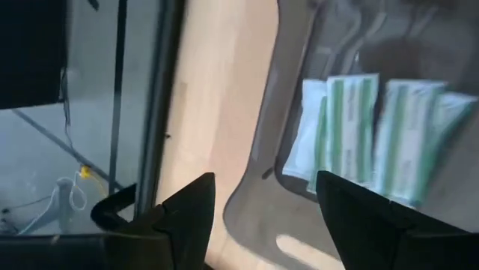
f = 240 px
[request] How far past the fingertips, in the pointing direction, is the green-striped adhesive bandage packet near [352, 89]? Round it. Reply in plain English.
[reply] In the pointing direction, the distance still to close between the jaws and the green-striped adhesive bandage packet near [352, 89] is 9 centimetres.
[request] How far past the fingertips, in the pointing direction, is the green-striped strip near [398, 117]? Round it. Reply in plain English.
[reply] In the pointing direction, the distance still to close between the jaws and the green-striped strip near [398, 117] is 7 centimetres.
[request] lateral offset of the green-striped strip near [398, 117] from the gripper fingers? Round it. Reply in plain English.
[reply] Compared with the fingertips, the green-striped strip near [398, 117] sits off to the side by 10 centimetres to the right.
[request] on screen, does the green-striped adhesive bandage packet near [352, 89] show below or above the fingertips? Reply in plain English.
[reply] In the camera image, the green-striped adhesive bandage packet near [352, 89] is above the fingertips.
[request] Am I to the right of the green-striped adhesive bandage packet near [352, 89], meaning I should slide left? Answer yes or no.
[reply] no
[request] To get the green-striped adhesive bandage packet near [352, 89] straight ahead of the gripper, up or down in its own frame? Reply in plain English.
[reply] For pointing at the green-striped adhesive bandage packet near [352, 89], the required vertical shift in the gripper frame is up.
